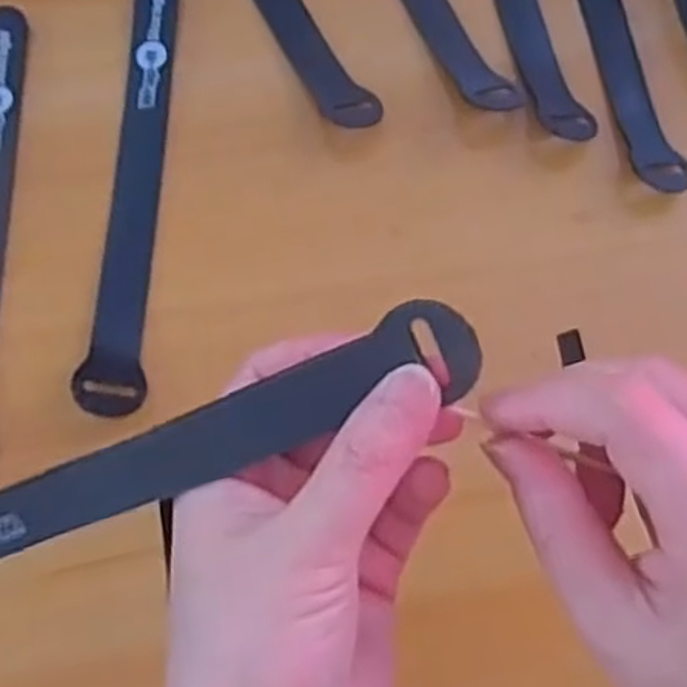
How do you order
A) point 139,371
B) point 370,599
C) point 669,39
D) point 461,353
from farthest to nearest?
point 669,39, point 139,371, point 370,599, point 461,353

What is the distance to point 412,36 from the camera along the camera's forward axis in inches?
16.70

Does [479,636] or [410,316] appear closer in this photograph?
[410,316]

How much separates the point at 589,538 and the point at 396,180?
202mm

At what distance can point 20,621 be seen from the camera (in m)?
0.38

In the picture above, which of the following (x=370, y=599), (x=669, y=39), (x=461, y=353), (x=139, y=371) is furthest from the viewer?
(x=669, y=39)

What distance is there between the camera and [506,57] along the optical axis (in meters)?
0.42

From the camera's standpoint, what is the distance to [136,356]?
1.259ft

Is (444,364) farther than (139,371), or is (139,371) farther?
(139,371)

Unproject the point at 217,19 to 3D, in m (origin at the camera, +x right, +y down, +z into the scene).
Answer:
(-0.057, -0.147, 0.426)

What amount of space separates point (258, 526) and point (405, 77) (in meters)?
0.24

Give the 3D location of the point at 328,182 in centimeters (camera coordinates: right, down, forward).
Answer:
(-0.6, -6.9, 40.9)

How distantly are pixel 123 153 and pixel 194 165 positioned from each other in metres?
0.03

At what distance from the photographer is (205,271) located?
0.40m

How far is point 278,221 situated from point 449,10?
12.7 centimetres

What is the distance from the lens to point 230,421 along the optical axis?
263mm

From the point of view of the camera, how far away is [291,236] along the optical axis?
40.3 cm

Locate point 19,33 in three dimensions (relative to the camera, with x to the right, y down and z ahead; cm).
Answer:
(-14.4, -13.8, 42.1)

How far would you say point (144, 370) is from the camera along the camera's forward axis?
1.258 ft

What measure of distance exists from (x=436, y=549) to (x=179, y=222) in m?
0.17

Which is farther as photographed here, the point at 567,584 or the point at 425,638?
the point at 425,638

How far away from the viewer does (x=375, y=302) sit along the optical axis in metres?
0.39

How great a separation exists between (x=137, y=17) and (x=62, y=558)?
0.23 metres
